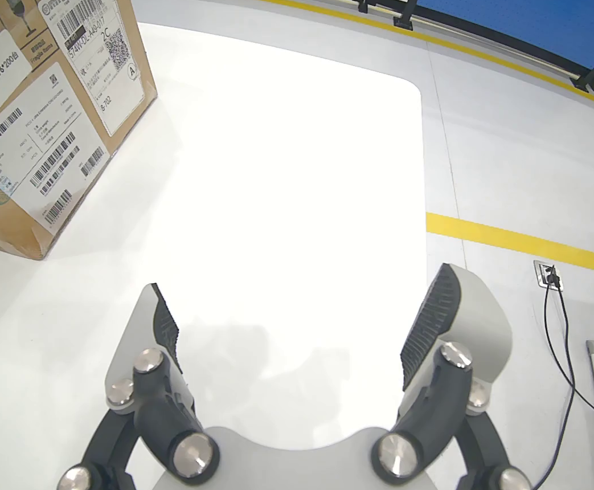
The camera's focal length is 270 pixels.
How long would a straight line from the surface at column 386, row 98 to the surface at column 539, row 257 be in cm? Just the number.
109.2

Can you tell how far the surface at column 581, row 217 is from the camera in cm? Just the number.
119.3

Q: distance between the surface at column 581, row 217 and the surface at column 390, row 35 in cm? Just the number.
155.9

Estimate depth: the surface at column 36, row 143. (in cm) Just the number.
21.1

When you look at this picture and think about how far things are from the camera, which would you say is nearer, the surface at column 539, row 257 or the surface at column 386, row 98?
surface at column 386, row 98

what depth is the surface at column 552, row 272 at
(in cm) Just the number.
99.8

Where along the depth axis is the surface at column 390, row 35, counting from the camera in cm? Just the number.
179.0

